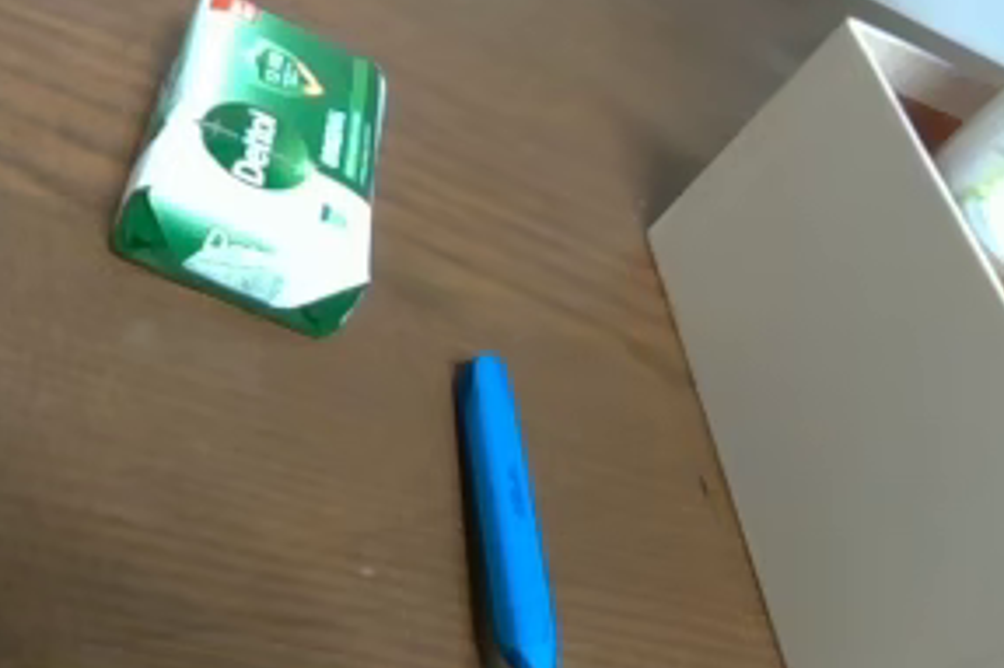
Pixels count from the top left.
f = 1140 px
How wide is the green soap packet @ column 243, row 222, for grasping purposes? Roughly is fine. Close to 5 cm.
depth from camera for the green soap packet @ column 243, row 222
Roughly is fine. I'd estimate 25 cm.
